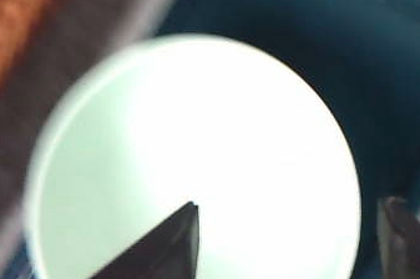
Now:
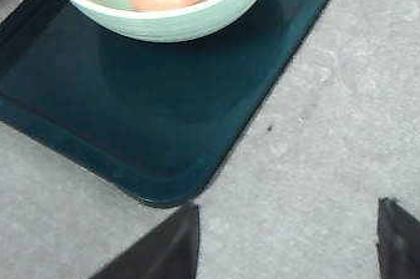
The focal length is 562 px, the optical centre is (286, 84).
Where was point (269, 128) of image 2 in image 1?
out of view
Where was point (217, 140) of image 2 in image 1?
out of view
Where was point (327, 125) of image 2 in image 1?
out of view
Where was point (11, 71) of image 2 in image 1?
out of view
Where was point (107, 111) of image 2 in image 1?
out of view
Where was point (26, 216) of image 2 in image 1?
out of view
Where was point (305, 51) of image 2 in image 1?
out of view
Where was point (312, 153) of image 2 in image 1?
out of view
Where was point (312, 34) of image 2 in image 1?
out of view
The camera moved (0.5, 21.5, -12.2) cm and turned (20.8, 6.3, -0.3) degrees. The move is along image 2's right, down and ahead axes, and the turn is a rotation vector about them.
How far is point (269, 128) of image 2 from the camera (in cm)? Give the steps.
Same point in image 1: out of view, so can't triangulate
Depth ~ 31.1 cm
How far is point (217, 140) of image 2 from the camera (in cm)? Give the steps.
Same point in image 1: out of view, so can't triangulate
Depth ~ 29.9 cm
